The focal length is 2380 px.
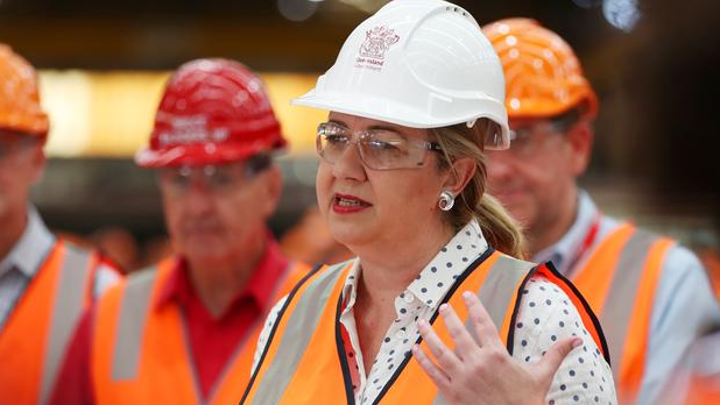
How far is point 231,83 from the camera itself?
28.4ft

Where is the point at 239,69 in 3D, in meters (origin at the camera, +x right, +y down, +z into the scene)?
(-0.45, -0.49, 8.80)

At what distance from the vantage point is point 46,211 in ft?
78.6

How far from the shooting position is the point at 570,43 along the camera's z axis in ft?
86.6

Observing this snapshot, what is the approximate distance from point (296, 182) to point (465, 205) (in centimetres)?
1945

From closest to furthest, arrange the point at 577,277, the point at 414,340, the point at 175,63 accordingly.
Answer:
the point at 414,340
the point at 577,277
the point at 175,63

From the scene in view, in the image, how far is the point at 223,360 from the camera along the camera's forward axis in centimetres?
787

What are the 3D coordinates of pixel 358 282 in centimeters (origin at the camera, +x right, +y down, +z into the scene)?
(0, 18, 530)

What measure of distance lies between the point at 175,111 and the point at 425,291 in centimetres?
382

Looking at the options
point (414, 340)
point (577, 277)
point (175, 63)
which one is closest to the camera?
point (414, 340)

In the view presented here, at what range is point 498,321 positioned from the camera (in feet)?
14.9

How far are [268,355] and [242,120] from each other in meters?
3.31

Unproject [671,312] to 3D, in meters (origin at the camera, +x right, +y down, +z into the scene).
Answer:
(0.94, 0.33, 7.20)

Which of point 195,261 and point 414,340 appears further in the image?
point 195,261

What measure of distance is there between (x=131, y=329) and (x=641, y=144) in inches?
248

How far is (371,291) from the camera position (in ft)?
17.0

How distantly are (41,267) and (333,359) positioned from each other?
4.15 m

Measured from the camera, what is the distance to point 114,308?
824cm

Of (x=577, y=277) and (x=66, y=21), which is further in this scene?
(x=66, y=21)

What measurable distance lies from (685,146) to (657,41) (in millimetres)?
86

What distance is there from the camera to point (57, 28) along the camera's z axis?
29.5m

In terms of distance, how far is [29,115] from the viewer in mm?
9085

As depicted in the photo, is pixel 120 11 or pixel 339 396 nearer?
pixel 339 396
